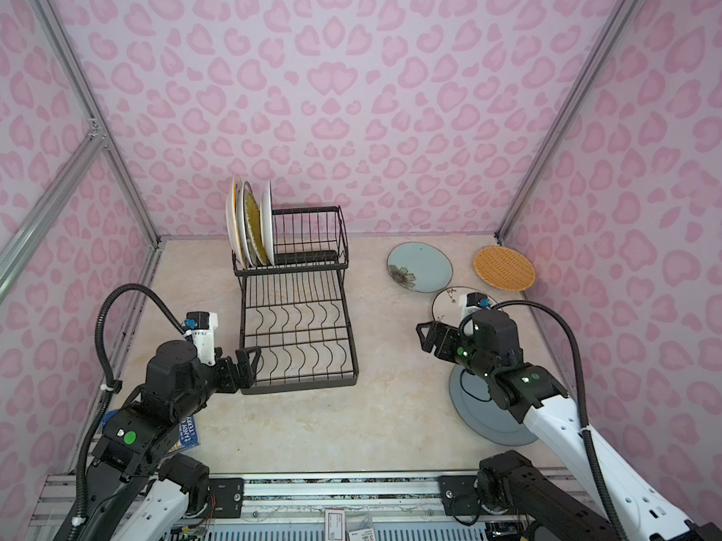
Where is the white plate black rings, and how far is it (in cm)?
(266, 214), 78.3 cm
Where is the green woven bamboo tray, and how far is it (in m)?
(252, 216), 0.777 m
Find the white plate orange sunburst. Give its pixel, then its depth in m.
(243, 236), 0.760 m
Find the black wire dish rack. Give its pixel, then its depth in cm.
(294, 315), 102.3 cm
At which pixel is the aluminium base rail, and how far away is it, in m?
(317, 496), 0.763 m
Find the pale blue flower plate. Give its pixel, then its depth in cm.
(419, 265), 113.6 cm
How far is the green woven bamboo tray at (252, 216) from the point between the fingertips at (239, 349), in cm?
27.8
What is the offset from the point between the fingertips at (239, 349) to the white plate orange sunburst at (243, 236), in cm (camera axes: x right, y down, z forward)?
0.0, -22.7, 4.2
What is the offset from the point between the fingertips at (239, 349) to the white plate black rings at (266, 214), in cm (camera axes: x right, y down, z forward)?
4.5, -27.5, 6.5
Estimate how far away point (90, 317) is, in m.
0.929
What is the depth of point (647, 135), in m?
0.747
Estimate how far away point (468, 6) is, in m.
0.779
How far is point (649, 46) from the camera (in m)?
0.730
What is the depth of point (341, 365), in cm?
91.8
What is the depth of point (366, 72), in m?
0.879
